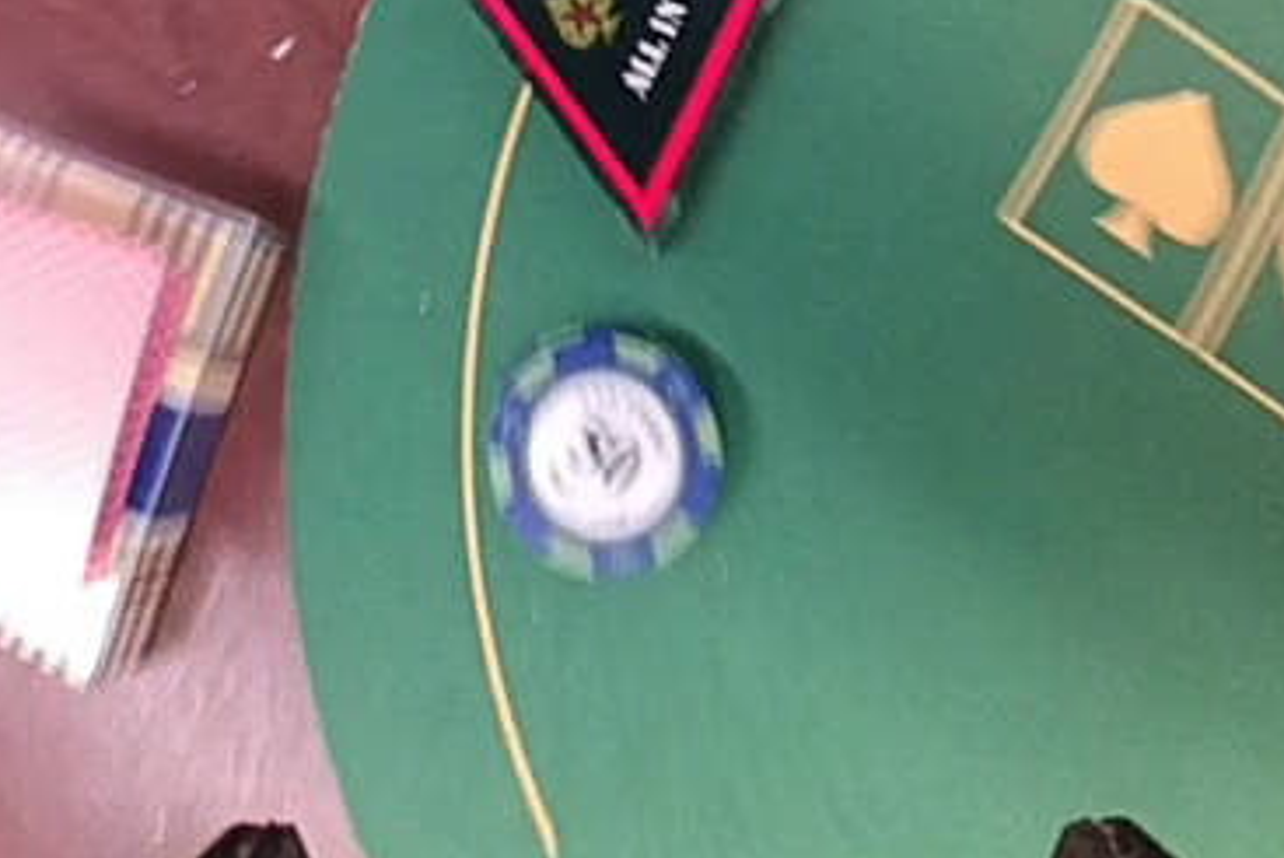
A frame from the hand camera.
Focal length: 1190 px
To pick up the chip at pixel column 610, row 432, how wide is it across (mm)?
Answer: around 40 millimeters
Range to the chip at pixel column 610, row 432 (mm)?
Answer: around 200 millimeters
